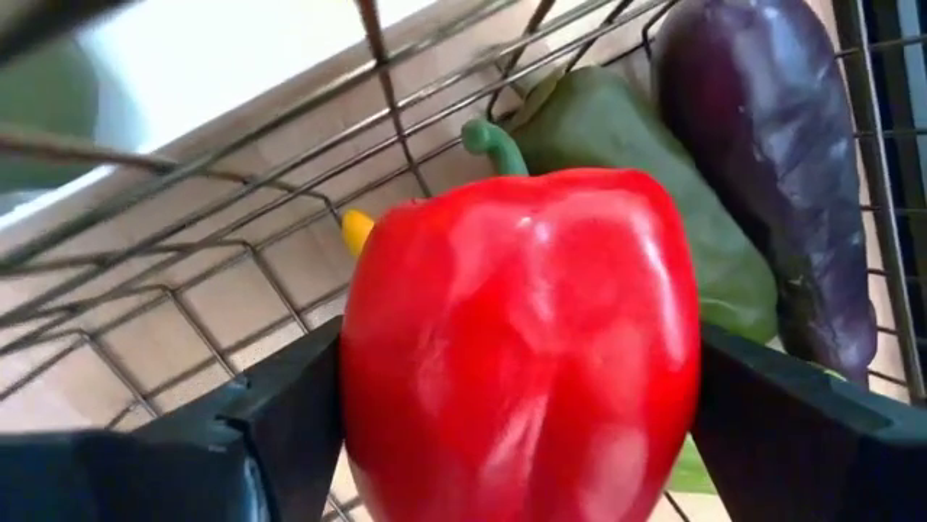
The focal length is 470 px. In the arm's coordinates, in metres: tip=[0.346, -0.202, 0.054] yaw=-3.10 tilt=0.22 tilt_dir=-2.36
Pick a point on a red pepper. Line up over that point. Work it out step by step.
Red pepper: at (523, 348)
Going straight down, the gripper lands at: (506, 341)
Offset right in the image ≈ -0.006 m (measured in the arm's xy plane; from this camera angle, the point appears right of the landing spot)
Offset up in the image ≈ 0.013 m
Image right, in the arm's axes = (cos(yaw), sin(yaw)) = (cos(-3.10), sin(-3.10)) = (-0.999, -0.042)
Image up, in the arm's axes = (-sin(yaw), cos(yaw)) = (0.042, -0.999)
Move = offset right · image right + offset up · image up = -0.006 · (-0.999, -0.042) + 0.013 · (0.042, -0.999) = (0.007, -0.013) m
New position = tip + move = (0.346, -0.202) + (0.007, -0.013) = (0.353, -0.215) m
Distance to move = √(0.007² + (-0.013)²) = 0.015 m
Lined up before moving (within 0.02 m)? 0.015 < 0.02, so yes
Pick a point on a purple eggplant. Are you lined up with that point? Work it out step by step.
Purple eggplant: at (784, 160)
Going straight down, the gripper lands at: (506, 341)
Offset right in the image ≈ 0.082 m
Offset up in the image ≈ 0.042 m
Image right, in the arm's axes = (cos(yaw), sin(yaw)) = (cos(-3.10), sin(-3.10)) = (-0.999, -0.042)
Image up, in the arm's axes = (-sin(yaw), cos(yaw)) = (0.042, -0.999)
Move = offset right · image right + offset up · image up = 0.082 · (-0.999, -0.042) + 0.042 · (0.042, -0.999) = (-0.080, -0.045) m
New position = tip + move = (0.346, -0.202) + (-0.080, -0.045) = (0.266, -0.247) m
Distance to move = √((-0.080)² + (-0.045)²) = 0.092 m
Lined up (within 0.02 m)? 0.092 ≥ 0.02, so no
